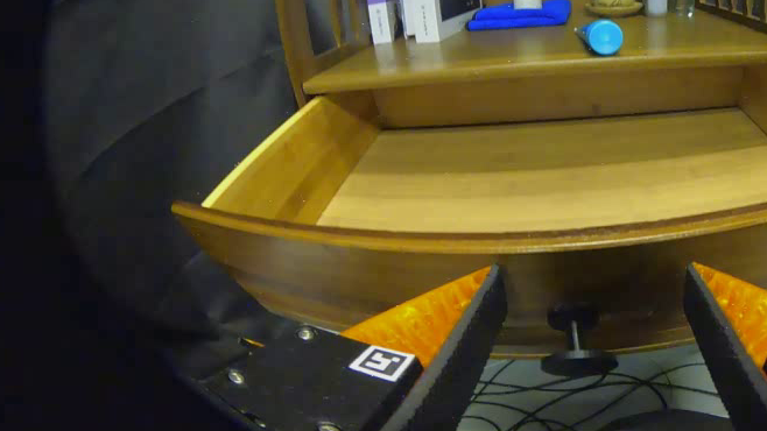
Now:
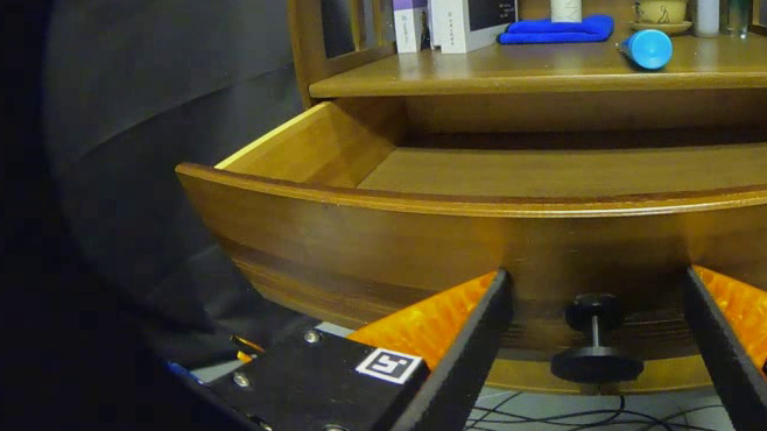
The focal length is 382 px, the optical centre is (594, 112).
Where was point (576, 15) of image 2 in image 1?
[536, 1]
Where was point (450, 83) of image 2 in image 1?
[429, 74]
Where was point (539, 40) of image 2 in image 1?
[504, 25]
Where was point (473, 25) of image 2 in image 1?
[444, 15]
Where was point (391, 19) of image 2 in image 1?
[366, 12]
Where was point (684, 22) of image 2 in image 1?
[636, 4]
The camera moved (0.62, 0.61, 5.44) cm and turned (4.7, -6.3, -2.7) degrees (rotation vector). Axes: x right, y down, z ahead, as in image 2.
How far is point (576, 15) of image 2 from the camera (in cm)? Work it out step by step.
Same point in image 1: (536, 1)
Lens distortion: too large to triangulate
Depth by eye ~ 51.5 cm
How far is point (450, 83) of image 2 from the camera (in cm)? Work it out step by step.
Same point in image 1: (429, 74)
Lens distortion: too large to triangulate
Depth by eye ~ 29.0 cm
